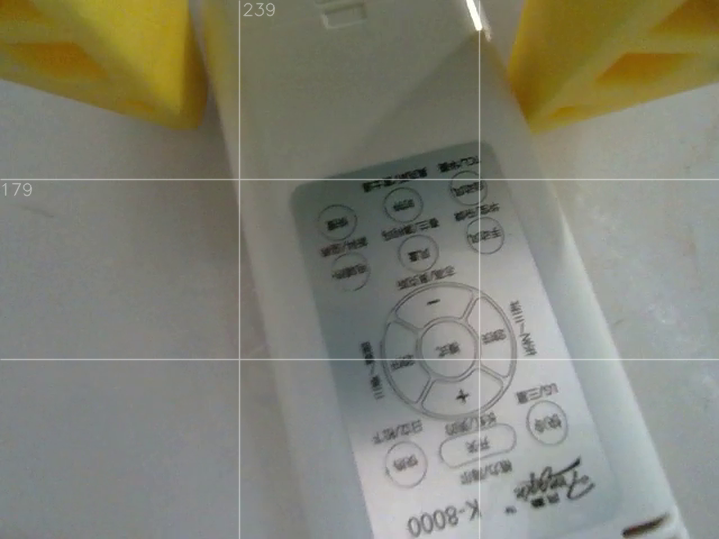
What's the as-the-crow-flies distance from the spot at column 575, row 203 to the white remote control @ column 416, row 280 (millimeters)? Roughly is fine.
43
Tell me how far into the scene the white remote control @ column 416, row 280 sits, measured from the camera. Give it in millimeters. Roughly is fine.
68
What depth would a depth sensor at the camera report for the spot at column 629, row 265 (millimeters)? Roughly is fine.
85
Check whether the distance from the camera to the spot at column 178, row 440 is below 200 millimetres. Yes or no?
Yes
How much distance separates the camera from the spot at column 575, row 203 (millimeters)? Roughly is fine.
88
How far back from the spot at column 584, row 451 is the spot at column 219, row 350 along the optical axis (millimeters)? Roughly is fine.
22
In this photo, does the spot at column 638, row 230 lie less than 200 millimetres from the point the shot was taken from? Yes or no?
Yes
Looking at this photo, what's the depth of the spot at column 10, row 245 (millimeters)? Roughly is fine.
90
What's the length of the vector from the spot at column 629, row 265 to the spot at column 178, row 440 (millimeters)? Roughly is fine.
92
